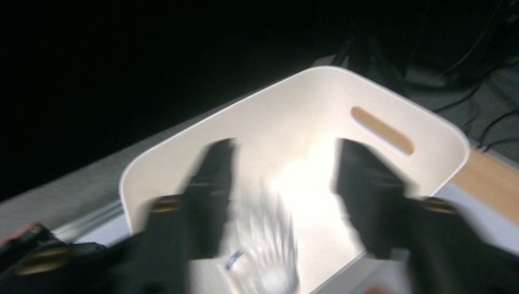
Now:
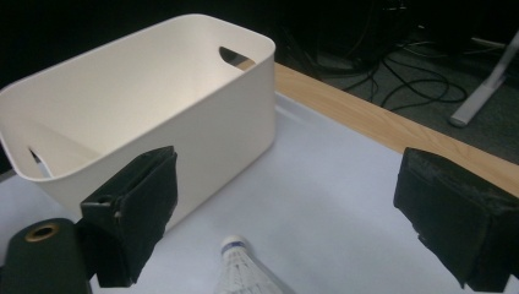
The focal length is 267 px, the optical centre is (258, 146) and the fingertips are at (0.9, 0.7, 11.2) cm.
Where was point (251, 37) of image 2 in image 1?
[414, 114]
